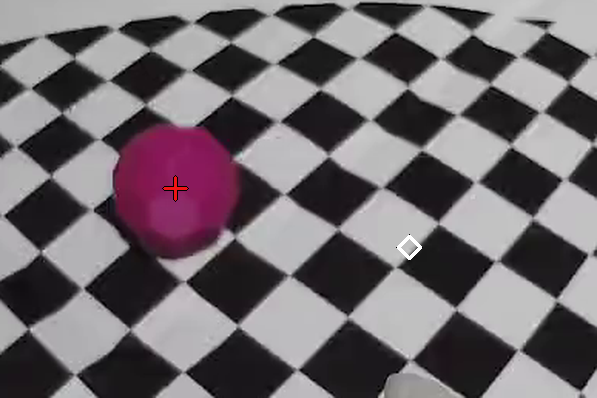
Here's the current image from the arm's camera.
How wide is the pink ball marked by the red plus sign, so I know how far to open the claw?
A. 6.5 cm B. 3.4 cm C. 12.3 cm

B.

